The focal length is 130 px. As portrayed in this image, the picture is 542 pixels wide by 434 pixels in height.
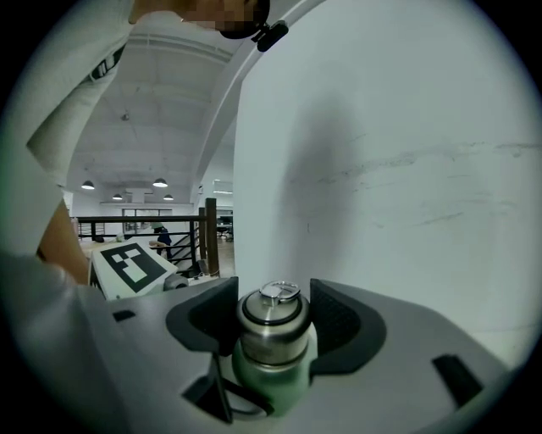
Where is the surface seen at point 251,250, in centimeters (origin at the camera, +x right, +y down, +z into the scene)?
(-9.7, 15.1, 56.1)

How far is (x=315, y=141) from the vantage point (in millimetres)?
293

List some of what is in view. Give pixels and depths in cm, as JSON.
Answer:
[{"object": "steel lid", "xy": [272, 315], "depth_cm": 7.8}]

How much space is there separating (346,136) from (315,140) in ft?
0.28

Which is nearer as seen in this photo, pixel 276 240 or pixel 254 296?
pixel 254 296

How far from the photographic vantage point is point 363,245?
20.9 centimetres

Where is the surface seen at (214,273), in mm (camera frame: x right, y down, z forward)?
(-927, 888, 1817)

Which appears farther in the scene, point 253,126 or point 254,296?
point 253,126

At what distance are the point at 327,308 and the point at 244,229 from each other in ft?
1.90

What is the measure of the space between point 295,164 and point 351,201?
0.19 metres

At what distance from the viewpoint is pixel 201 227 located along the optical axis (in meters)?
2.88

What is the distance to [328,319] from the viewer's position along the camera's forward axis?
72mm

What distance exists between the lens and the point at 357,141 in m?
0.21

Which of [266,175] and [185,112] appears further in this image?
[185,112]

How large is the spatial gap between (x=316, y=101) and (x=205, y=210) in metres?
1.90

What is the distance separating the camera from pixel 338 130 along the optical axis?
24.1cm

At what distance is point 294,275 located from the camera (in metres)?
0.35

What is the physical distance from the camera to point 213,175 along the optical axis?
4390 millimetres
